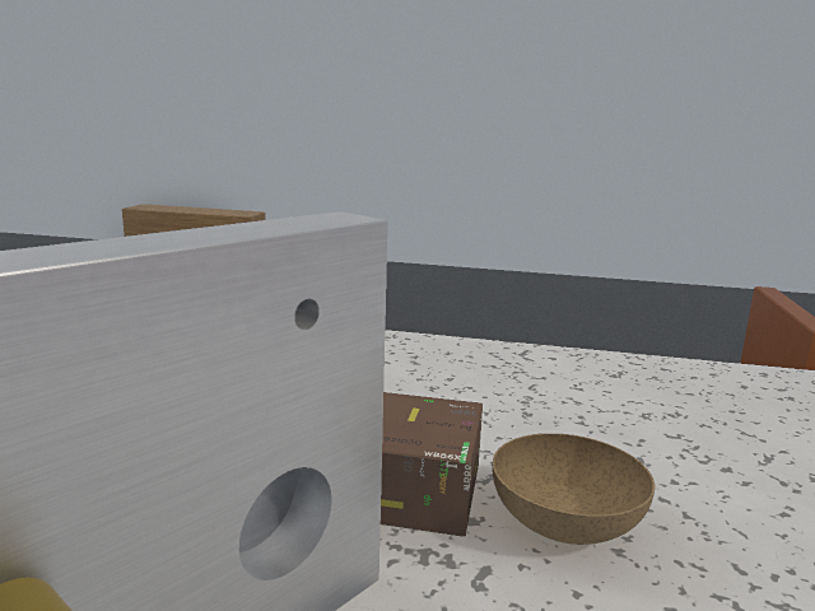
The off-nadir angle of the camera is 74 degrees.
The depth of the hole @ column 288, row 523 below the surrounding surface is 2 centimeters.
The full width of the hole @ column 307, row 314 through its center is 1 centimeter.
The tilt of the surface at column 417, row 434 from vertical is 90 degrees.
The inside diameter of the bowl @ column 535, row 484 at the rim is 8 centimeters.
